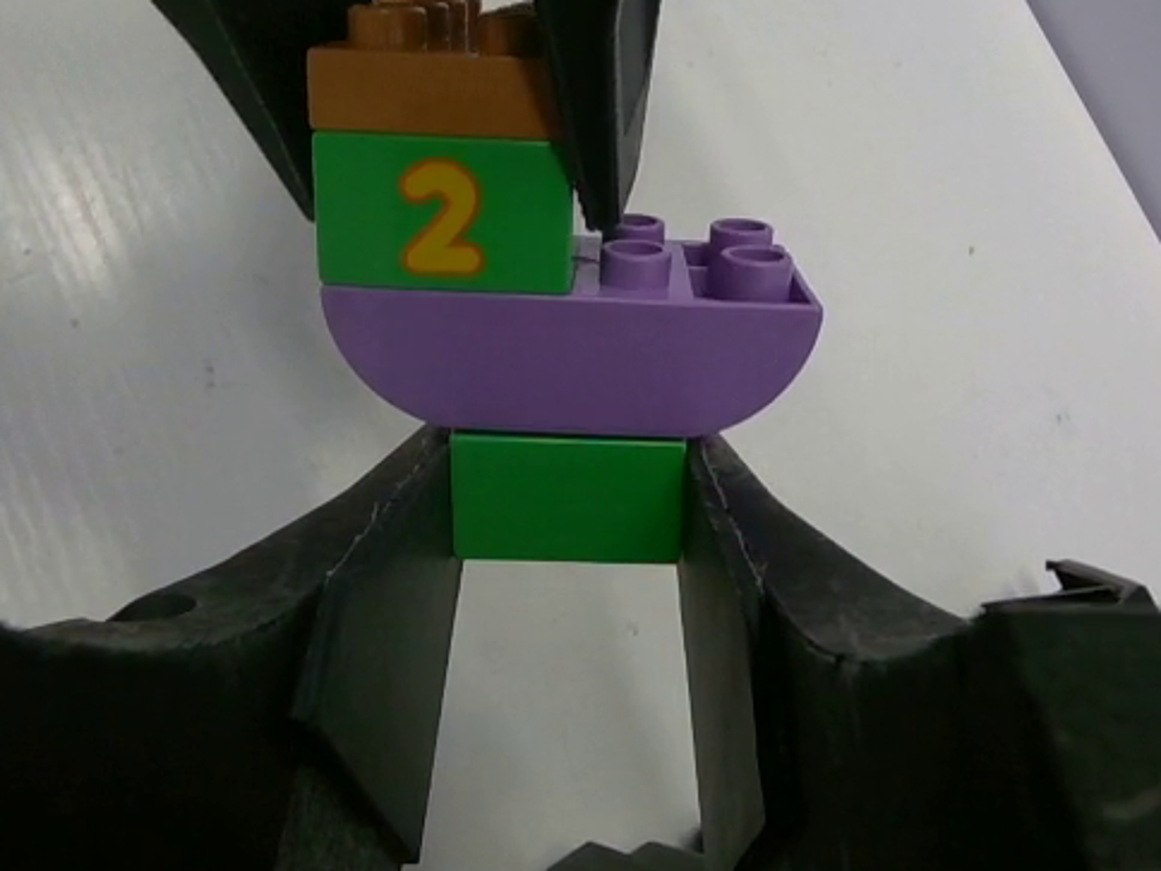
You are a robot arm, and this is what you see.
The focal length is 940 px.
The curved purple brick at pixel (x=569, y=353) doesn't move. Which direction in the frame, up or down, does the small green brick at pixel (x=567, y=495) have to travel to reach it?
up
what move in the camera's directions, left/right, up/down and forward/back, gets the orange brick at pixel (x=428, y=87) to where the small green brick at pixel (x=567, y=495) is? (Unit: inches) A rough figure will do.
1 inch right, 2 inches down and 1 inch forward
